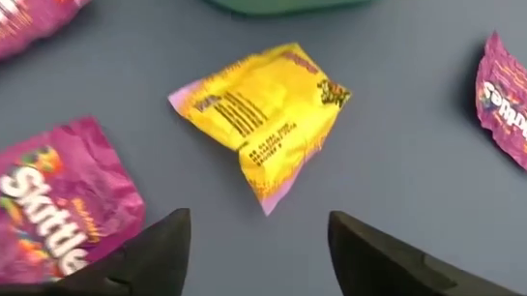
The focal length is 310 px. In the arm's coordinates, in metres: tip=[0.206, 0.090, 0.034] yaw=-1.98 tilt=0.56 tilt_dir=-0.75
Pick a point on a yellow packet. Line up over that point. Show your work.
Yellow packet: at (265, 111)
Spot straight below the gripper: (235, 220)
Offset right in the picture ≈ 0.008 m
Offset up in the picture ≈ 0.048 m
Picture right, in the arm's axes = (cos(yaw), sin(yaw)) = (cos(-1.98), sin(-1.98)) = (-0.398, -0.917)
Picture up, in the arm's axes = (-sin(yaw), cos(yaw)) = (0.917, -0.398)
Move = offset right * picture right + offset up * picture up = 0.008 * (-0.398, -0.917) + 0.048 * (0.917, -0.398) = (0.041, -0.026) m
New position = tip + move = (0.206, 0.090) + (0.041, -0.026) = (0.247, 0.064) m
Distance to move = sqrt(0.041^2 + (-0.026)^2) = 0.049 m
Lined up before the move (within 0.02 m)? 0.049 >= 0.02, so no
